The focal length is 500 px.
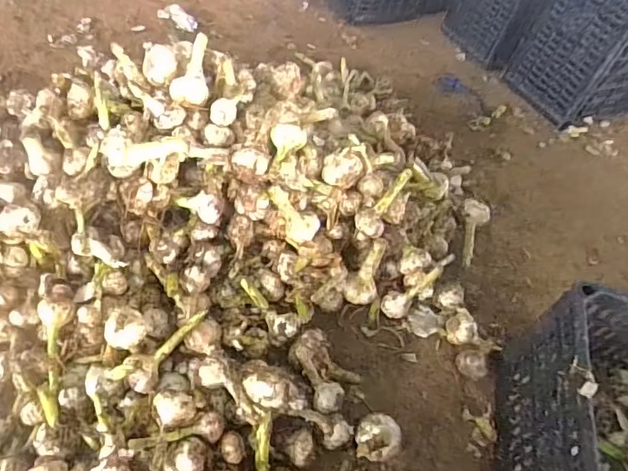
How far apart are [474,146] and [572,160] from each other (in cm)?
27.6

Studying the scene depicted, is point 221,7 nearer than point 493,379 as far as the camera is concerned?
No

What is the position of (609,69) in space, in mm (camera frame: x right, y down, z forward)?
(654, -372, 1255)

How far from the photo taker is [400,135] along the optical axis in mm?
1156

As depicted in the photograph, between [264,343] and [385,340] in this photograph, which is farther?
[385,340]

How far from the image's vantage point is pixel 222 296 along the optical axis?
0.799 m

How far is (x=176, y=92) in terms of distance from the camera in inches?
31.03

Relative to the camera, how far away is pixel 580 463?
0.581 meters

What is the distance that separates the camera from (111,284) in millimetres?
733

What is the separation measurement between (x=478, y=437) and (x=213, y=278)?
1.596ft

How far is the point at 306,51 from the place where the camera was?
142.5 centimetres

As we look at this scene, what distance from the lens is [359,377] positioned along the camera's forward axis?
81.8 cm

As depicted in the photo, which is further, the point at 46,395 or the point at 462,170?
the point at 462,170

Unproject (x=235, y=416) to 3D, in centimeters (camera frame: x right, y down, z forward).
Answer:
(-11.3, 25.3, 67.3)

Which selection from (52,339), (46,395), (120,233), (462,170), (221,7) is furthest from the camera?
(221,7)

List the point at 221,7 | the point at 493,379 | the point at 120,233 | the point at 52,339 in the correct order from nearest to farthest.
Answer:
the point at 52,339 → the point at 120,233 → the point at 493,379 → the point at 221,7

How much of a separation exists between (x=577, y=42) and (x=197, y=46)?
36.18 inches

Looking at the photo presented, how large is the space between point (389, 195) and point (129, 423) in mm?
533

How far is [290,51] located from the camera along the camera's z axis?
142.5cm

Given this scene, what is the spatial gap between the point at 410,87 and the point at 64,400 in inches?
43.96

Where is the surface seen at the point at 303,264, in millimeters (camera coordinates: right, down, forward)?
(-24, 48, 810)

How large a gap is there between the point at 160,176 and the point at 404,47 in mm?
1014

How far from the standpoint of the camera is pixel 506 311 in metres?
0.982
